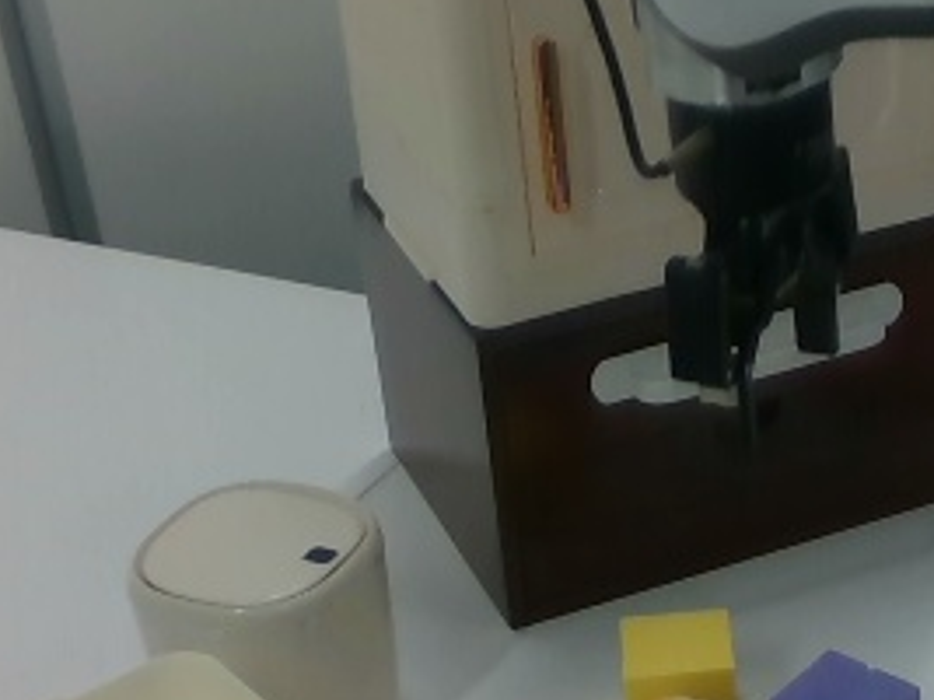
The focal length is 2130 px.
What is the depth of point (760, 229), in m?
0.973
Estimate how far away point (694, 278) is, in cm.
94.8
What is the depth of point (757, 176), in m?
0.945
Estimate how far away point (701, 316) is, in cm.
95.3
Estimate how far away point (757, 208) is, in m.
0.953
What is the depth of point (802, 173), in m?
0.950
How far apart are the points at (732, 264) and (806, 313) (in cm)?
11.1
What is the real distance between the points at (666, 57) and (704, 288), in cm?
10.2
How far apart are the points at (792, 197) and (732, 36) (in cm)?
17.4
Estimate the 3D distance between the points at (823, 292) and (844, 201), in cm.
4.6
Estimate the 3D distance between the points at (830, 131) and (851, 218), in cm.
9.8
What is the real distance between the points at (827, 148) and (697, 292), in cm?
8.8
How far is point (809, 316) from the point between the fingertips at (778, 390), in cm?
4.7
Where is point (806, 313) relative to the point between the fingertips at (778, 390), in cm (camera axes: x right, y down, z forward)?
1.6, -4.0, 2.2
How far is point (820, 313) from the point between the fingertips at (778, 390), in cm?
4.8
